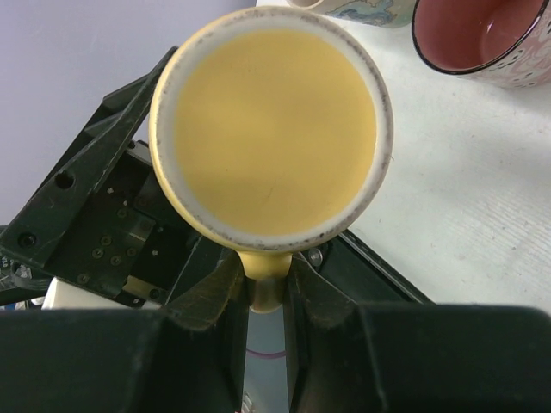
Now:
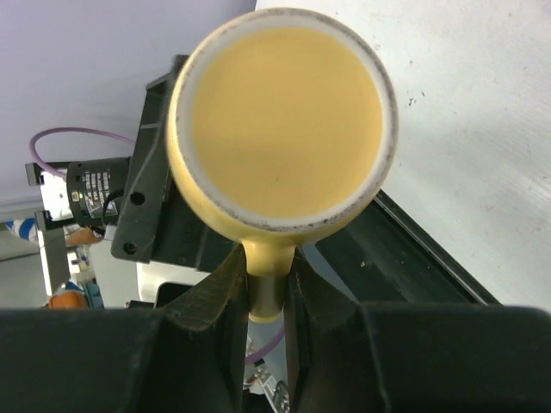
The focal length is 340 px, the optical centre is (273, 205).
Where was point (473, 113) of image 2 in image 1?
[436, 174]
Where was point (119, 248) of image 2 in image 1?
moved
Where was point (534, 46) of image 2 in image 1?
[476, 120]
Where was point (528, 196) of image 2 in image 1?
[493, 245]
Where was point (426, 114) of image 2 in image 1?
[398, 175]
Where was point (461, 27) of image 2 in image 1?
[418, 104]
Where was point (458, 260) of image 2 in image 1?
hidden
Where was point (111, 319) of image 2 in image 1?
on the gripper
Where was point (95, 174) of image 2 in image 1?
moved
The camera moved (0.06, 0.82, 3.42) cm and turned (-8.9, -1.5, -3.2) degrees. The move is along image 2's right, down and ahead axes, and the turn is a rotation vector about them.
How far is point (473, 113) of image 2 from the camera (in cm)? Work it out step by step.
Same point in image 1: (436, 174)
Lens distortion: small
Without the rotation = (436, 174) rotated by (8.9, 1.5, 3.2) degrees = (454, 129)
Shift in x = 454 − 473 = -19 px
Pixels from centre = 454 − 273 = 181 px
Depth = (focal length × move right − pixels from centre × move ahead) / shift = (340 × 0.06 − 181 × 3.42) / (-19) = (20.4 − 619.02) / (-19) = -598.62 / (-19) = 31.5 cm
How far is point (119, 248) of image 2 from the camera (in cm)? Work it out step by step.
Same point in image 1: it moved, so can't triangulate
Depth by eye ≈ 18.8 cm
